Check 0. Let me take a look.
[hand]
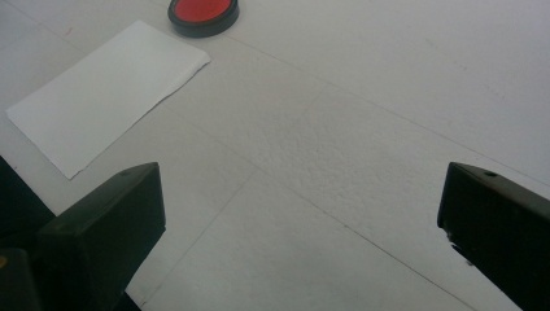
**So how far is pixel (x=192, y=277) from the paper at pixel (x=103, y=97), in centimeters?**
17.4cm.

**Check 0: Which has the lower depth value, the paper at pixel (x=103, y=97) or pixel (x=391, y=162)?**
Pixel (x=391, y=162).

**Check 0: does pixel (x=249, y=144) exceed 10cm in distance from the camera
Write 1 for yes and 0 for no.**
1

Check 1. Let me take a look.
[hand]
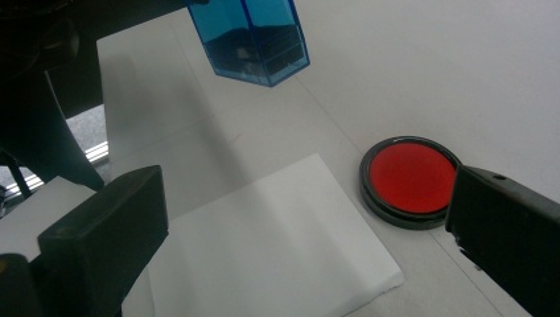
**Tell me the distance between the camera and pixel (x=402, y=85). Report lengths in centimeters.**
25.9cm.

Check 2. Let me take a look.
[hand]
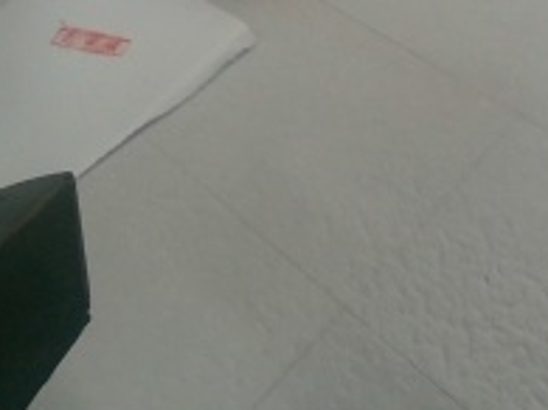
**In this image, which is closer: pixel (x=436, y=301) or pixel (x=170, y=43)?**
Pixel (x=436, y=301).

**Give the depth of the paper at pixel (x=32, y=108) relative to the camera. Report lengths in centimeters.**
24.5cm.

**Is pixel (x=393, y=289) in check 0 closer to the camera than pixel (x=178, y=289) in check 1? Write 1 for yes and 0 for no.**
1

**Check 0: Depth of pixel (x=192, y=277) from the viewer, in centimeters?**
16.5cm.

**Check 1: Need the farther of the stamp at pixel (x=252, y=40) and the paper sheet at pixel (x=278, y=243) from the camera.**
The paper sheet.

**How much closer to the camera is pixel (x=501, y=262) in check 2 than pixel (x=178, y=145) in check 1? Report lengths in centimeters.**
8.2cm.

